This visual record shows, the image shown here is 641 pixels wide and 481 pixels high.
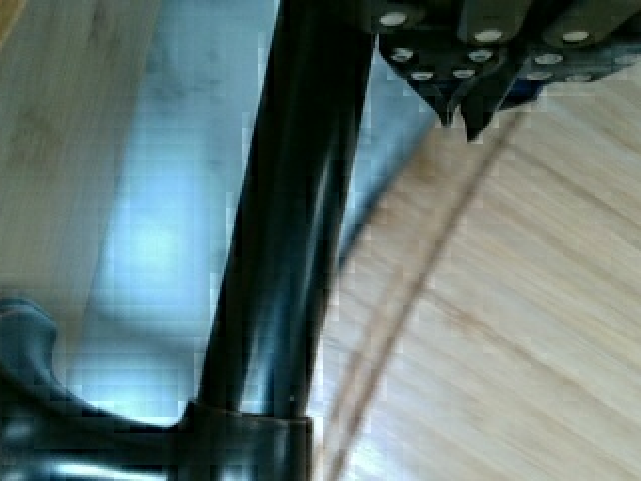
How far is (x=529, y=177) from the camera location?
0.20 meters

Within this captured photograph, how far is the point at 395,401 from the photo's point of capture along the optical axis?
19.3cm

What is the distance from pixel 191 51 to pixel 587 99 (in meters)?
0.14

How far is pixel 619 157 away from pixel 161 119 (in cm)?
15.5

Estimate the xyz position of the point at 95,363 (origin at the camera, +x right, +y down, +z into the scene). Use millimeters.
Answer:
(-69, 38, 192)

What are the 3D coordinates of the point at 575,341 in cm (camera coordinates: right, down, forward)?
(8.4, 3.3, 20.1)

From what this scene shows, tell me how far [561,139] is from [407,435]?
111 millimetres

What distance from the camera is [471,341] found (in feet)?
0.65

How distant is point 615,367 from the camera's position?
0.20 meters

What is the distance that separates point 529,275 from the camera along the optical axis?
20.2cm

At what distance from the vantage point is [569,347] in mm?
200

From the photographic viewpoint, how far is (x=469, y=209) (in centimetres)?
20.2

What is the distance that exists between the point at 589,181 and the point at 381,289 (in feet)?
0.26

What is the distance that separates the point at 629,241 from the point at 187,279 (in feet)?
0.48

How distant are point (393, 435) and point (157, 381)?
0.07 m

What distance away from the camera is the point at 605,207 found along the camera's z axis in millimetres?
206

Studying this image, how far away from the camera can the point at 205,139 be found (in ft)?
0.67

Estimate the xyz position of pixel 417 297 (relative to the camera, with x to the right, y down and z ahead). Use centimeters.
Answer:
(3.1, 1.8, 19.8)
